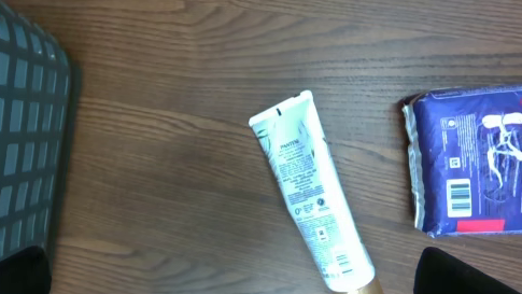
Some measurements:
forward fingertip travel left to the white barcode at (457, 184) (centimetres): 18.2
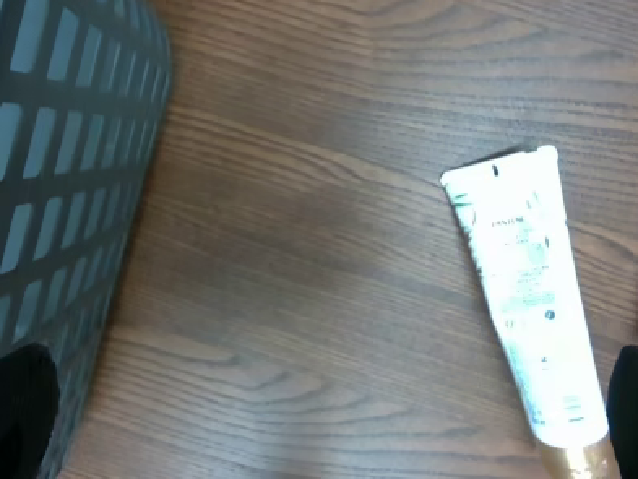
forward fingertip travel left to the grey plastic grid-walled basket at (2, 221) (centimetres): 8.4
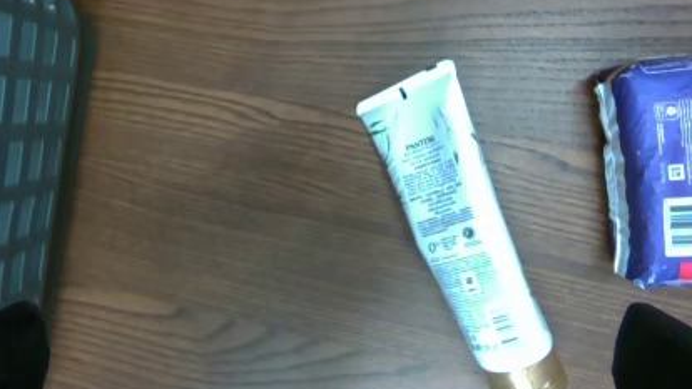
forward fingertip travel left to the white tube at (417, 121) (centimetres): 24.9
